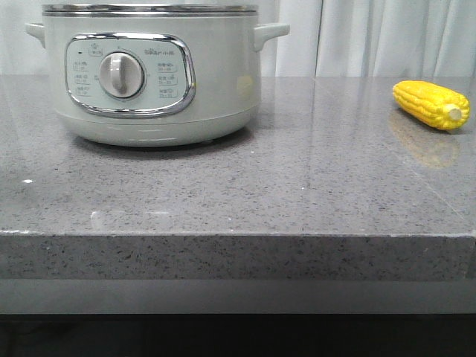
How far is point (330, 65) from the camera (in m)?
0.82
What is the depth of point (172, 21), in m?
0.32
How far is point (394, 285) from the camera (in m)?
0.29
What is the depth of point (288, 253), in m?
0.26
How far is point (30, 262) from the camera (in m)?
0.26
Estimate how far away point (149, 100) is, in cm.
33.3
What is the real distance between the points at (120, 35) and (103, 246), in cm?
18.7
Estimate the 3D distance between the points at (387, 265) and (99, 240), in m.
0.20
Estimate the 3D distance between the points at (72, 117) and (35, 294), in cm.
17.3
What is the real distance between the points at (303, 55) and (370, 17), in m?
0.17
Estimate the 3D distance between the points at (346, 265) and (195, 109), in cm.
20.0
